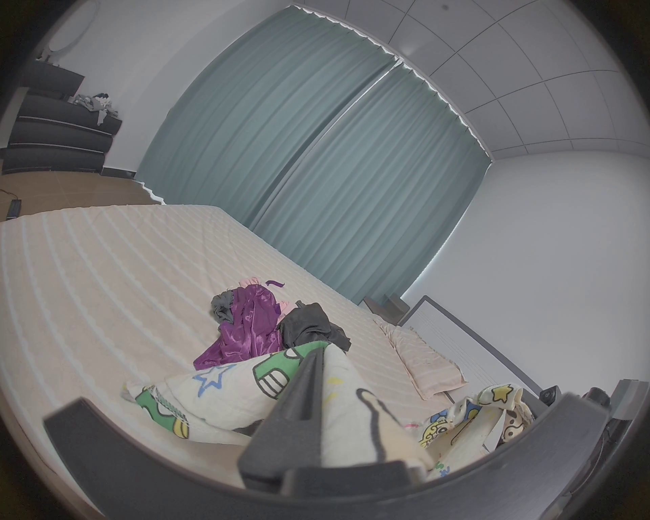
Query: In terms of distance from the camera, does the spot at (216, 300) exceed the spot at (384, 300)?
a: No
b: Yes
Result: a: No
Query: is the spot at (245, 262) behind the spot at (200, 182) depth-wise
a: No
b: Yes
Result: a: No
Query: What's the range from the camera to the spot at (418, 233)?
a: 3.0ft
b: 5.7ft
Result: b: 5.7ft
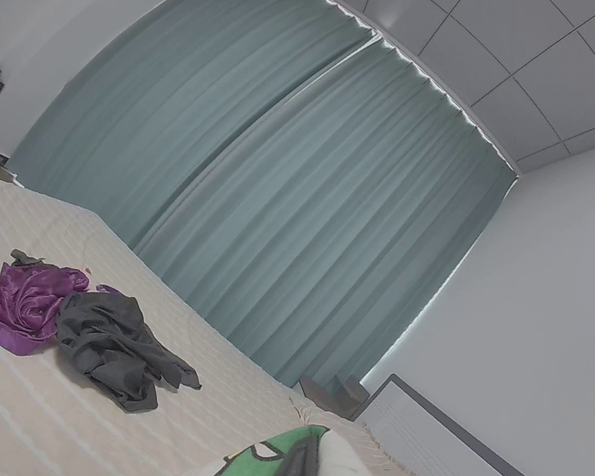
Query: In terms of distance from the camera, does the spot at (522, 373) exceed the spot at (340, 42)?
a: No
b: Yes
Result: a: No
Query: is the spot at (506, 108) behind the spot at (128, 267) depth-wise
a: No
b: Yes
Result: b: Yes
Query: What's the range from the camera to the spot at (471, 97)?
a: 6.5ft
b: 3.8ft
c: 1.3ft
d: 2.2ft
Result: a: 6.5ft
